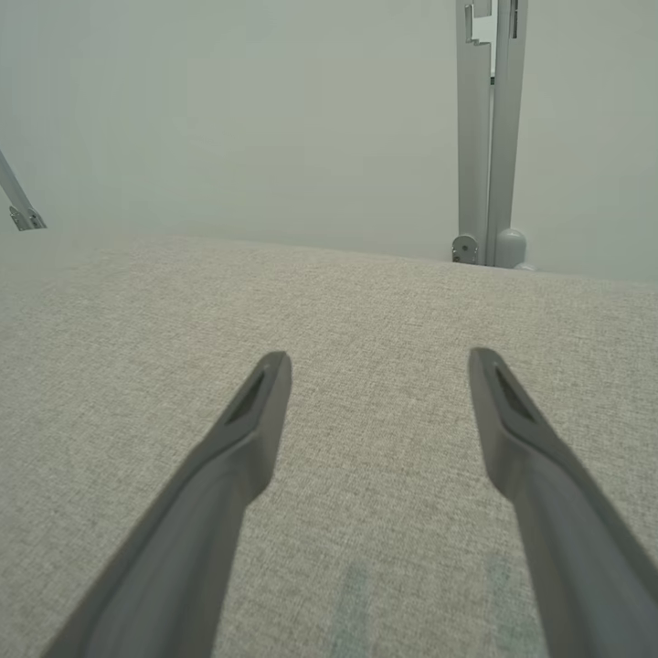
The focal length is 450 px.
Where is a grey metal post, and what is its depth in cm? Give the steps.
Pixel: (490, 137)
Edges: (457, 133), (518, 133)
Apparent size = 518 − 457 = 61 px
Actual size ≈ 7.1 cm
Depth = focal length × actual size / apparent size = 450 × 7.1 / 61 = 52.4 cm
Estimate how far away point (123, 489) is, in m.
0.19
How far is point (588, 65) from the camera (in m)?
0.47
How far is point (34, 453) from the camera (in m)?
0.22
